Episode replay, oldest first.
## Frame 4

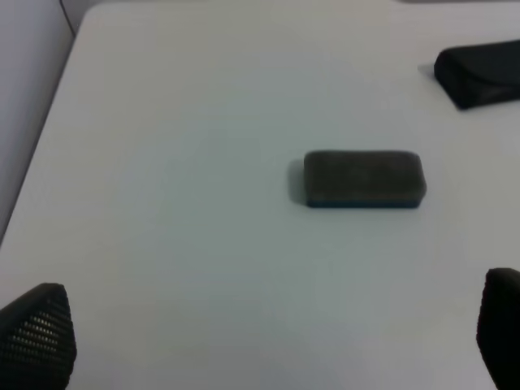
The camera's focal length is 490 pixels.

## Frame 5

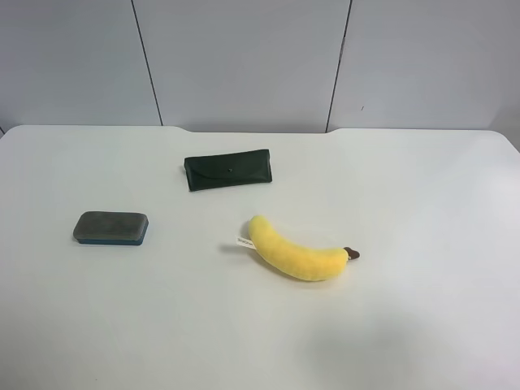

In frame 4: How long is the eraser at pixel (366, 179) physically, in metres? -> About 0.112m.
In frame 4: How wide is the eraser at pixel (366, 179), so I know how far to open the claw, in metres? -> About 0.057m.
